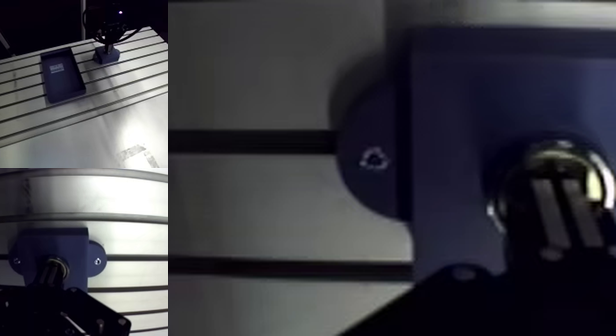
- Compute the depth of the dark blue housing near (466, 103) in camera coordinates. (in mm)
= 170
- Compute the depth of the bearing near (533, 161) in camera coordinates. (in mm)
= 171
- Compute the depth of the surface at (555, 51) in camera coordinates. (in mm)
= 167
